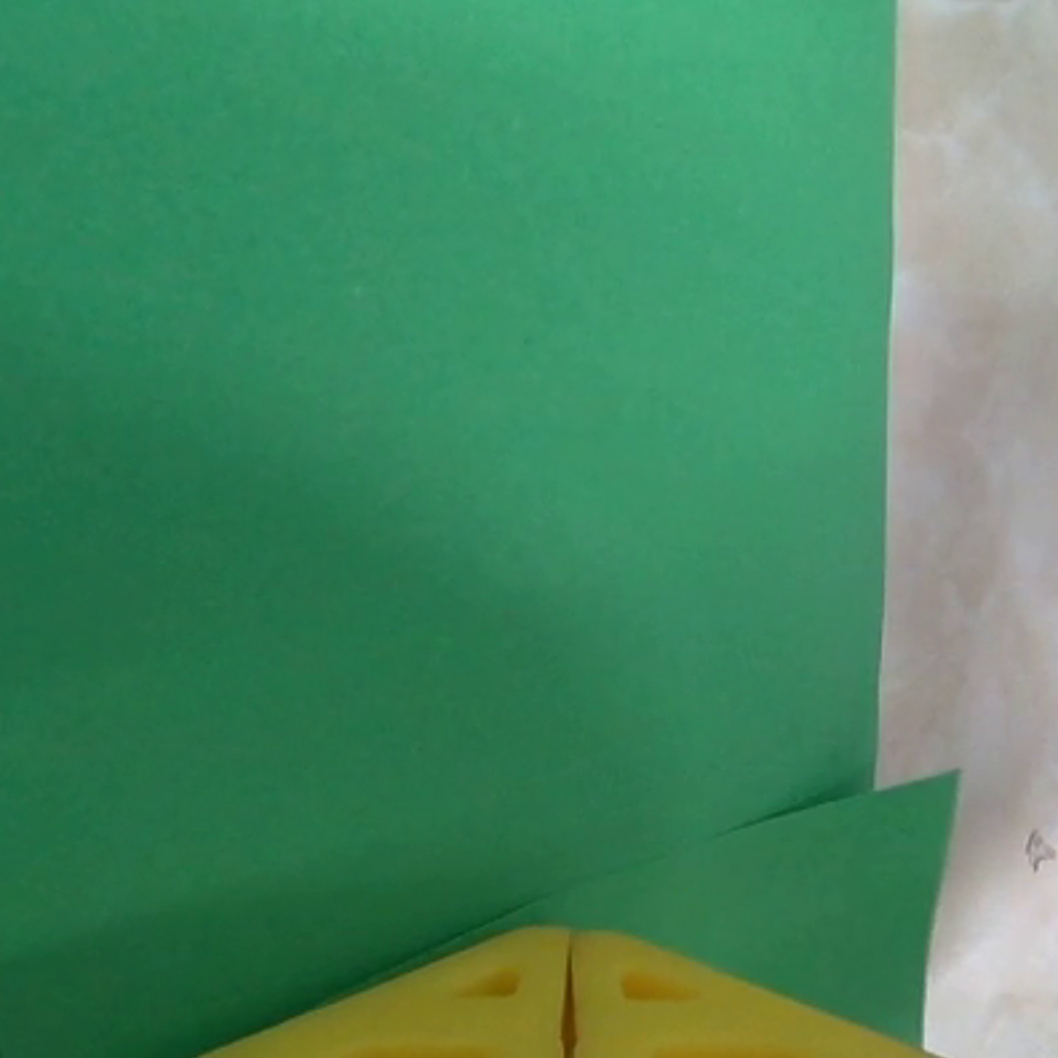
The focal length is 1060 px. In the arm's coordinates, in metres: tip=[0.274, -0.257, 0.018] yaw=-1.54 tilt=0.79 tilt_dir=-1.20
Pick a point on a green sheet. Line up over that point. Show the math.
Green sheet: at (319, 375)
Spot straight below the gripper: (542, 961)
Offset right in the picture ≈ -0.020 m
Offset up in the picture ≈ 0.053 m
Picture right, in the arm's axes = (cos(yaw), sin(yaw)) = (cos(-1.54), sin(-1.54)) = (0.031, -1.000)
Picture up, in the arm's axes = (-sin(yaw), cos(yaw)) = (1.000, 0.031)
Move = offset right × picture right + offset up × picture up = -0.020 × (0.031, -1.000) + 0.053 × (1.000, 0.031) = (0.052, 0.022) m
Target = tip + move = (0.274, -0.257) + (0.052, 0.022) = (0.326, -0.235) m
Distance to move = √(0.052² + 0.022²) = 0.056 m
Lined up already (within 0.02 m)? 0.056 ≥ 0.02, so no
